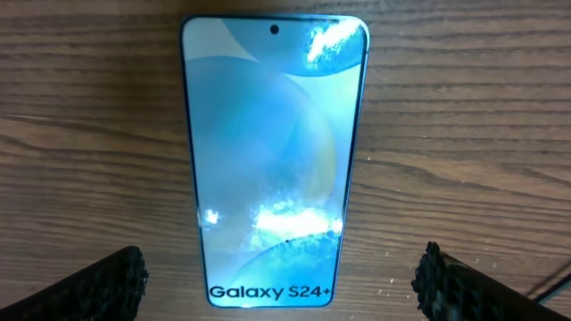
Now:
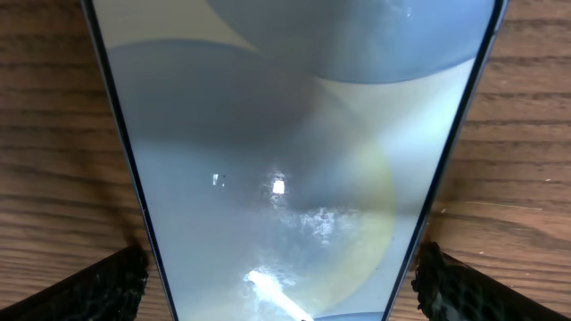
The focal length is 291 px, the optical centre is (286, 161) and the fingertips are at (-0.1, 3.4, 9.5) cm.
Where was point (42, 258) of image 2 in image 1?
[116, 199]
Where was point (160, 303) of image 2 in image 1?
[189, 237]
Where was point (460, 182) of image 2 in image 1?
[374, 138]
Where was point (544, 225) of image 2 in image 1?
[431, 167]
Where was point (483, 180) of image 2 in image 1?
[387, 137]
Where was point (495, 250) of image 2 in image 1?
[406, 187]
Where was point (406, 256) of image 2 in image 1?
[346, 186]
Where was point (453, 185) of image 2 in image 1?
[371, 140]
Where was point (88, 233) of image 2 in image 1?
[150, 178]
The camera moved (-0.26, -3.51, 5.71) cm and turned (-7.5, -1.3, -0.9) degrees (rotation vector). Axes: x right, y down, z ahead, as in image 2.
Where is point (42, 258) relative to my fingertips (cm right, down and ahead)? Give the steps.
Same point in image 1: (116, 199)
Lens distortion: small
With the camera's turn undone = (116, 199) rotated by (7.5, 1.3, 0.9) degrees = (126, 158)
Shift in y = 158 - 258 = -100 px
Pixels from centre = 158 - 161 = -3 px
Depth = (focal length * move down - pixels from centre * move ahead) / shift = (291 * (-3.51) - (-3) * 5.71) / (-100) = (-1021.41 - (-17.13)) / (-100) = -1004.28 / (-100) = 10.0 cm
Right of the camera = (x - centre x) * depth / focal length = (42 - 286) * 10.0 / 291 = -8.4 cm
Down from the camera = (y - centre y) * depth / focal length = (258 - 161) * 10.0 / 291 = 3.3 cm
From the fingertips = (right, down, depth) - fingertips = (-8.4, 3.3, 10.0) - (-0.1, 3.4, 9.5) = (-8.3, -0.1, 0.5) cm
If I closed now, would that point be between the fingertips? no
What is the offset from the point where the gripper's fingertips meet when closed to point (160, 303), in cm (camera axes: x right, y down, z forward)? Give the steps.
Same point in image 1: (189, 237)
Lens distortion: small
With the camera's turn undone = (189, 237) rotated by (7.5, 1.3, 0.9) degrees = (198, 196)
Shift in y = 196 - 303 = -107 px
Pixels from centre = 196 - 161 = 35 px
Depth = (focal length * move down - pixels from centre * move ahead) / shift = (291 * (-3.51) - 35 * 5.71) / (-107) = (-1021.41 - 199.85) / (-107) = -1221.26 / (-107) = 11.4 cm
Right of the camera = (x - centre x) * depth / focal length = (160 - 286) * 11.4 / 291 = -4.9 cm
Down from the camera = (y - centre y) * depth / focal length = (303 - 161) * 11.4 / 291 = 5.6 cm
From the fingertips = (right, down, depth) - fingertips = (-4.9, 5.6, 11.4) - (-0.1, 3.4, 9.5) = (-4.8, 2.2, 1.9) cm
If I closed now, would that point be between the fingertips? no
